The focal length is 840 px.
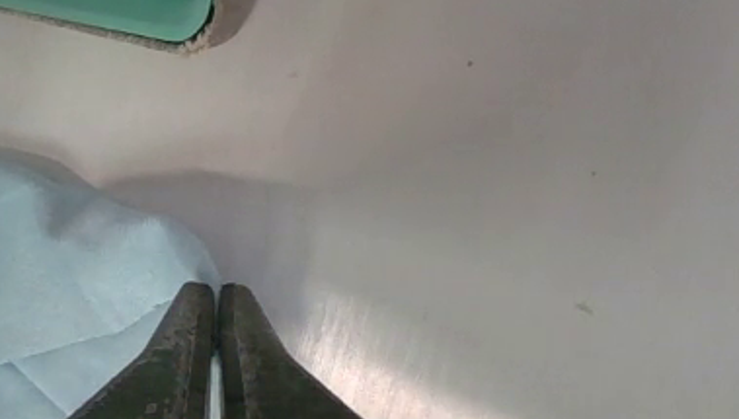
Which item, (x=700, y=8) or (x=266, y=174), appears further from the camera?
(x=266, y=174)

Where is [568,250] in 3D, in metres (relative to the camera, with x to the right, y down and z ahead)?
(0.033, 0.007, 0.150)

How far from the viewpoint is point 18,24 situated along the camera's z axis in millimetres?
169

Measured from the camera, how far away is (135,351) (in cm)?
17.6

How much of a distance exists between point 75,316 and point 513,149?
9.9 centimetres

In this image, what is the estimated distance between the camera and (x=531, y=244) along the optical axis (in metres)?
0.151

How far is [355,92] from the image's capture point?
0.154 metres

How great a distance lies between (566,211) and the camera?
0.488 feet

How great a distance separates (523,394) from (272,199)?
0.058 metres

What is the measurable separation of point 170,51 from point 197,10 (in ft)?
0.055

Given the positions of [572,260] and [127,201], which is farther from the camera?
[127,201]

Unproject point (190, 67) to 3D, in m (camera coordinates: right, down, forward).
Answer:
(-0.035, -0.028, 0.161)

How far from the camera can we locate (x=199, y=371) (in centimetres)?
10.2

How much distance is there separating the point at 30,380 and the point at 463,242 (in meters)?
0.105

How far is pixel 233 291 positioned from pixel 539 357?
57 millimetres

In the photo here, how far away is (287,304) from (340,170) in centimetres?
2.9

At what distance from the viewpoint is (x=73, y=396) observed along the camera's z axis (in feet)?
0.601

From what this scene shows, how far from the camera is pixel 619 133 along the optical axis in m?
0.144

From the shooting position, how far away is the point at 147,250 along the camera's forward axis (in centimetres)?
16.8

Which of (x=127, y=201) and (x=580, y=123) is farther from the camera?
(x=127, y=201)

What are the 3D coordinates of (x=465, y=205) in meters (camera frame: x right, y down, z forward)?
(0.016, -0.001, 0.153)
